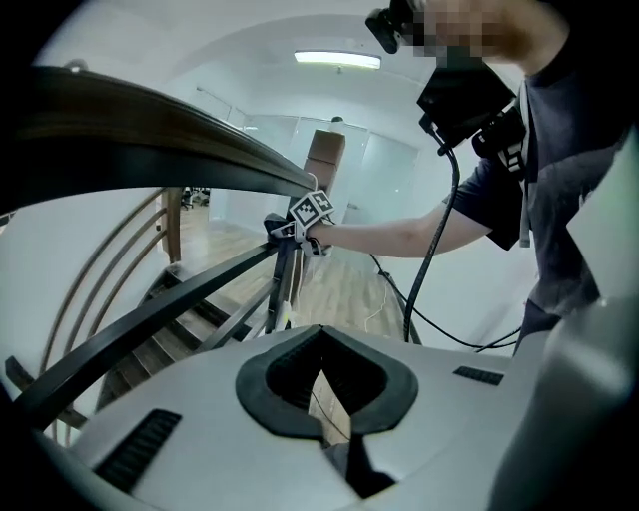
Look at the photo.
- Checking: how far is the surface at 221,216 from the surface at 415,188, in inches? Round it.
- 147 in.
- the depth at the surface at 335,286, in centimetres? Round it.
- 185 cm.
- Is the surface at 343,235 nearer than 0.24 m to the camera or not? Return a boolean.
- False
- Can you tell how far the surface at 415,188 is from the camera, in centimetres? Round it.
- 205 cm.
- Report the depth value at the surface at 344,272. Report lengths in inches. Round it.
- 90 in.
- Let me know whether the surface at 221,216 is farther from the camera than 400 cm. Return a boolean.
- False
